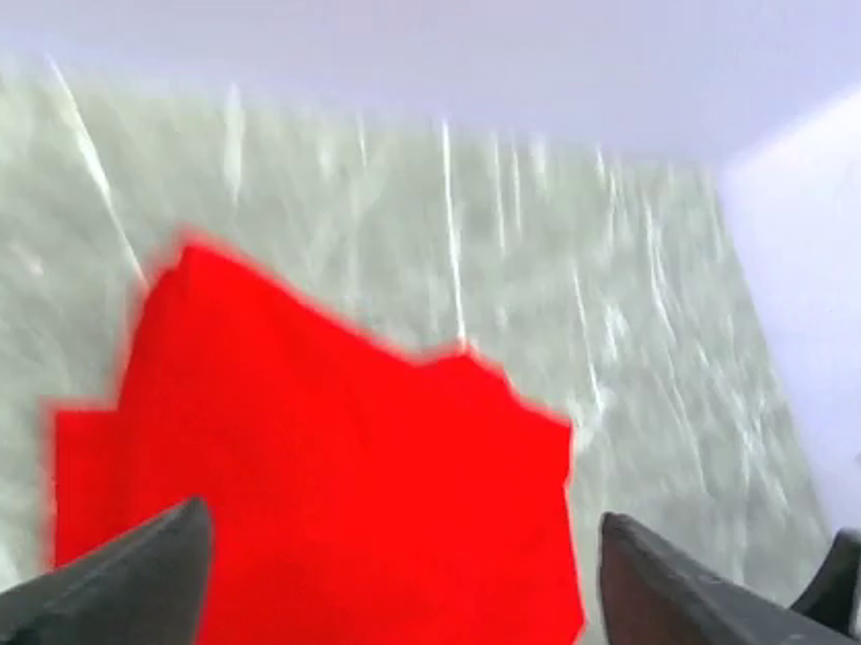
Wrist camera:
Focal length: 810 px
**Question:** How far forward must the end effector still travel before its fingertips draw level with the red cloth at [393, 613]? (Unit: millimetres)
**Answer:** 102 mm forward.

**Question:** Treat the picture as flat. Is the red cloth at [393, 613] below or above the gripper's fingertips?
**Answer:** In the picture, the red cloth at [393, 613] is below the gripper's fingertips.

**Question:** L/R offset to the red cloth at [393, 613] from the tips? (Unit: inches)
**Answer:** That's 0.6 in left.

